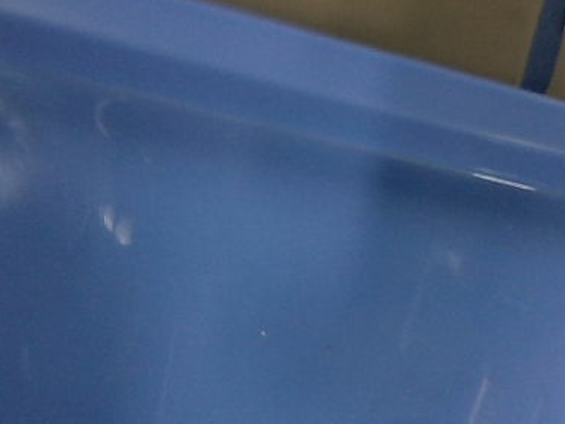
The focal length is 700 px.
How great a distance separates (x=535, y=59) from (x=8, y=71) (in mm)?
153

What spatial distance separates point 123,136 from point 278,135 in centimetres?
4.4

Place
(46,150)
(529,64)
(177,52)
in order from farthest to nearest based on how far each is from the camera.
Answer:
(529,64), (46,150), (177,52)

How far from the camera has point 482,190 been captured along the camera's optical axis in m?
0.219

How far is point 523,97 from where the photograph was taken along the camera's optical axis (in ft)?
0.610

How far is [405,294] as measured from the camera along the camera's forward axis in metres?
0.220

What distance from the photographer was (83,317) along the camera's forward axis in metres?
0.204

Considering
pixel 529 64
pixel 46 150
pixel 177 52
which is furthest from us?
pixel 529 64

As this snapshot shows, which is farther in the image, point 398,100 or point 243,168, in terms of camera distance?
point 243,168

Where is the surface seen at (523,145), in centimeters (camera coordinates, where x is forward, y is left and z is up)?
(19.1, -6.7, 1.8)

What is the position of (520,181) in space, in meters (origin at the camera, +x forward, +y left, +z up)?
(0.220, -0.076, 0.010)

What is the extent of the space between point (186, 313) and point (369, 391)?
0.065 meters

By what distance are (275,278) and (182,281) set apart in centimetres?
2.8

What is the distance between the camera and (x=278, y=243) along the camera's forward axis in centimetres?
21.1

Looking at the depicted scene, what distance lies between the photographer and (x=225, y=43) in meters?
0.171

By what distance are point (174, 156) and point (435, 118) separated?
74mm

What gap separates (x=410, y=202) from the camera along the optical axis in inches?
8.50

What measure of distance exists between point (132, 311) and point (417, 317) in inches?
3.50

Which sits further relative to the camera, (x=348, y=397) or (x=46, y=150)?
(x=348, y=397)

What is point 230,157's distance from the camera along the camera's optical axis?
0.204 m

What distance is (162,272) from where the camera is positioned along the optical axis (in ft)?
0.676

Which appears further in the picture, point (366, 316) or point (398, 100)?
point (366, 316)

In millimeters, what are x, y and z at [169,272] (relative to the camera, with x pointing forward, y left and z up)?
(206, 33, -18)
